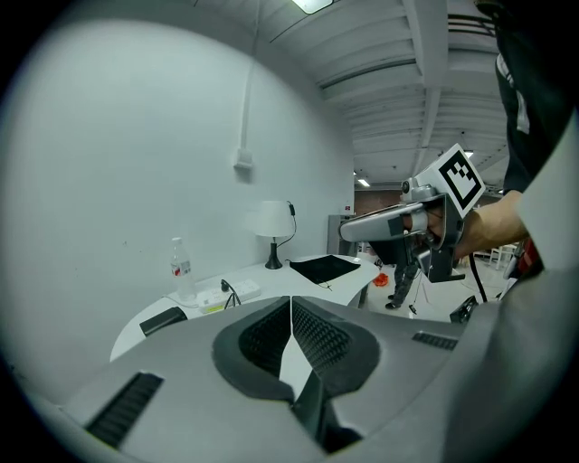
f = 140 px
### How far back from the lens is pixel (351, 142)?
Approximately 6.2 feet.

### Estimate the camera's range to pixel (348, 118).
Approximately 5.6 feet.

### What's the camera's distance to pixel (350, 214)?
Approximately 5.5 feet.

### Which is closer to the camera if you compare pixel (233, 154) and pixel (191, 236)?
Pixel (191, 236).

### From the camera's point of view, is pixel (346, 188) more than 10 feet away? Reply YES or NO.
NO.

### Distance, pixel (191, 236) to pixel (348, 118)?
Approximately 8.4 feet.

### I want to know how far pixel (350, 214) is from pixel (233, 154).
Approximately 5.0 feet.

